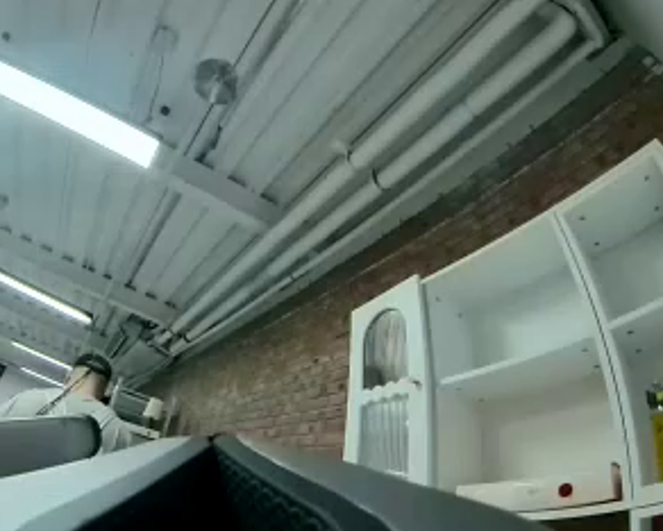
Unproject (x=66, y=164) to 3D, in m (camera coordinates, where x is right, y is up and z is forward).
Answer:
(-1.755, 0.732, 1.826)

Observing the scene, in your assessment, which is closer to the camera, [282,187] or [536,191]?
[536,191]

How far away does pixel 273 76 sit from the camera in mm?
1543

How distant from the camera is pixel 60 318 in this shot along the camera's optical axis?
130.27 inches

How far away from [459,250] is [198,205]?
5.338ft

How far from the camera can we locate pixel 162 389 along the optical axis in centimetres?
371.7

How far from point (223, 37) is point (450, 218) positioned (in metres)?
1.29

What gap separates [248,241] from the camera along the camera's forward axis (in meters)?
2.46

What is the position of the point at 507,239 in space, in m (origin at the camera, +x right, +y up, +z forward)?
(0.470, 0.069, 0.928)

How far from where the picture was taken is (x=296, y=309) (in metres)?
2.23

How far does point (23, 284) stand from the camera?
235.4 centimetres

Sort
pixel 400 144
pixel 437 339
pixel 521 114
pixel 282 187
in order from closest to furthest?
1. pixel 437 339
2. pixel 521 114
3. pixel 400 144
4. pixel 282 187

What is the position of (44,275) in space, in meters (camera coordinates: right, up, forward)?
(-2.840, -0.092, 2.639)

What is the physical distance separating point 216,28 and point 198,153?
29.03 inches

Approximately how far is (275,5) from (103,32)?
33.51 inches

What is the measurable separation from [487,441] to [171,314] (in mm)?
3115

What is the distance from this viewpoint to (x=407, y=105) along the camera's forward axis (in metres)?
1.28

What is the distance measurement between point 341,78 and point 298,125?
33.5 cm

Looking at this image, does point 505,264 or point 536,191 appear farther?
point 536,191

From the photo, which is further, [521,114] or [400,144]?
[400,144]

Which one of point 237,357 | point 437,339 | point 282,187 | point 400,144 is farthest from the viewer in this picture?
point 237,357

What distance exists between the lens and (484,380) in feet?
2.78

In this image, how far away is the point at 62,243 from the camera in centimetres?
249.0
